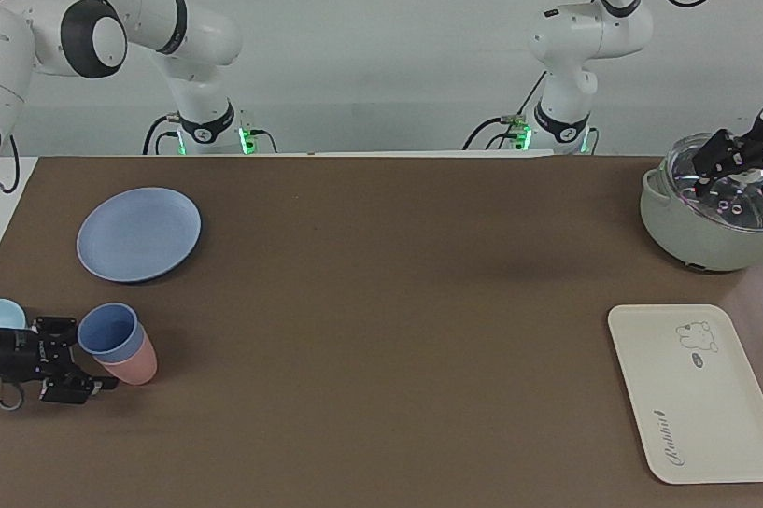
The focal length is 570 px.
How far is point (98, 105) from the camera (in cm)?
185.0
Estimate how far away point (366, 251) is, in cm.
110.2
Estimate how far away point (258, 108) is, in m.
1.901
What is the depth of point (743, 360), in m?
0.968
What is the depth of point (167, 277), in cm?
104.4
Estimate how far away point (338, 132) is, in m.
1.989
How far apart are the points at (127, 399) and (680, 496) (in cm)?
86.0
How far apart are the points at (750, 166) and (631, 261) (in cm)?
42.0
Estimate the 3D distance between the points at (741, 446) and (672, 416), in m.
0.106
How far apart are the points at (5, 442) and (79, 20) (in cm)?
63.3
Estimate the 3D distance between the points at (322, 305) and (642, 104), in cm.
147.7
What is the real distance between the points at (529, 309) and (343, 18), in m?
1.067
